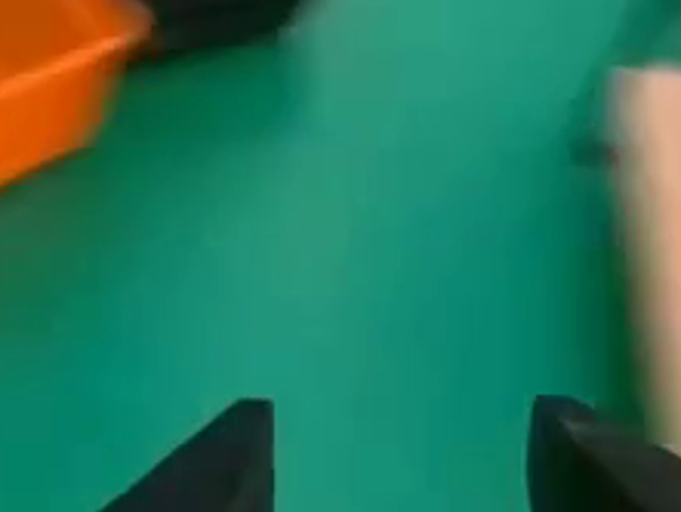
Depth reading at the spot at pixel (241, 424)? Report lengths in mm. Format: JSON
=> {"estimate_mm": 96}
How far back from the lens is the spot at pixel (260, 97)? Report lengths in mm. Format: JSON
=> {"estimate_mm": 371}
Guess how far the spot at pixel (241, 143) is from the lens. Report lengths in mm. Format: JSON
=> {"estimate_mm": 356}
